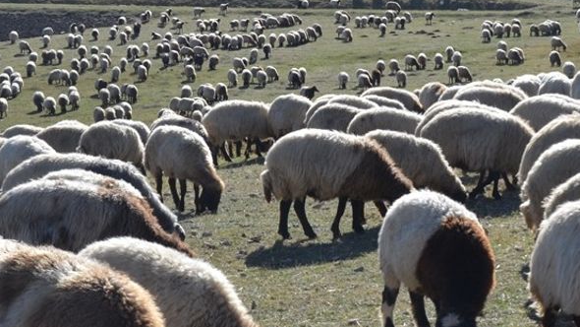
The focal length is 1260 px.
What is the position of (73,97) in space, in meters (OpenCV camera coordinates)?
(-7.31, -2.25, 43.68)

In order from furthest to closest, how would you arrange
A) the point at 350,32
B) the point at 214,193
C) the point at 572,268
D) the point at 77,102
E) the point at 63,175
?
1. the point at 350,32
2. the point at 77,102
3. the point at 214,193
4. the point at 63,175
5. the point at 572,268

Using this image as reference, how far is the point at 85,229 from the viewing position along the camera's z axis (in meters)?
13.2

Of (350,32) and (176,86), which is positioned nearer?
(176,86)

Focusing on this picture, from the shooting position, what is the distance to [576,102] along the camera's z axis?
23351 millimetres

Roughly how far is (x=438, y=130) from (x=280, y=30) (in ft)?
131

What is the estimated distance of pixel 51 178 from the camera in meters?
14.5

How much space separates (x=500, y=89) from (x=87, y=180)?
14379 mm

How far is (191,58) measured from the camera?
165 ft

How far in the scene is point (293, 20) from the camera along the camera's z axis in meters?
62.9

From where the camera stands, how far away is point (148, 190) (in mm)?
17095

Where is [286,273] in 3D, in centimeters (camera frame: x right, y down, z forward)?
(-4, 136, 1574)

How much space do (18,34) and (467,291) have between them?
2173 inches

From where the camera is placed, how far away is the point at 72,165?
58.4 ft

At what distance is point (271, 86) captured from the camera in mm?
44566

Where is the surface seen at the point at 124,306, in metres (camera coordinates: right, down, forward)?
(-1.12, 0.98, 8.74)

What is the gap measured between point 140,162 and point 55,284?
1787cm

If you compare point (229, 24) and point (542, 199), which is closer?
point (542, 199)

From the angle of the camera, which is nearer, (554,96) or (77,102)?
(554,96)

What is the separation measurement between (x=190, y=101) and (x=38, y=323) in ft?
101

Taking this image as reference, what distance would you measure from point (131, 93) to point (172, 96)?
145cm

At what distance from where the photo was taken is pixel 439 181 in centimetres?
1924

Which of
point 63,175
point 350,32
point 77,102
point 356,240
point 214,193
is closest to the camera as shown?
point 63,175
